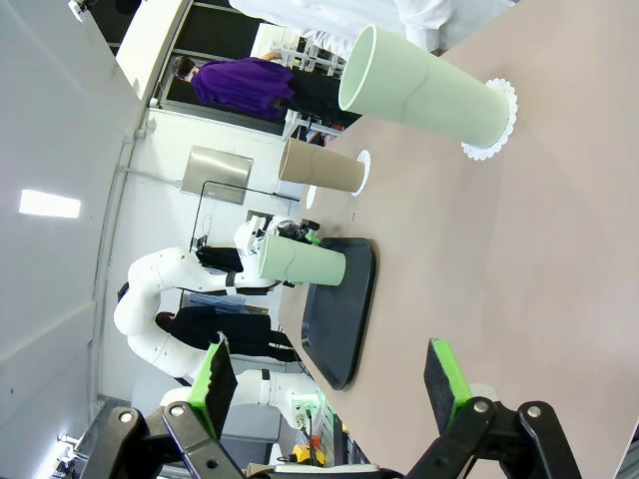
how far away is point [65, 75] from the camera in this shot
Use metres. About 2.13 metres.
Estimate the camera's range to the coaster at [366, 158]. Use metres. About 0.69 metres.
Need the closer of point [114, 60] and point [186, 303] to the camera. Point [114, 60].
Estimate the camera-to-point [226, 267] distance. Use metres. About 4.11 metres.
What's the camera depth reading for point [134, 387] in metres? About 4.09 metres.
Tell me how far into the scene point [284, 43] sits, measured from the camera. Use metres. About 2.96 metres.
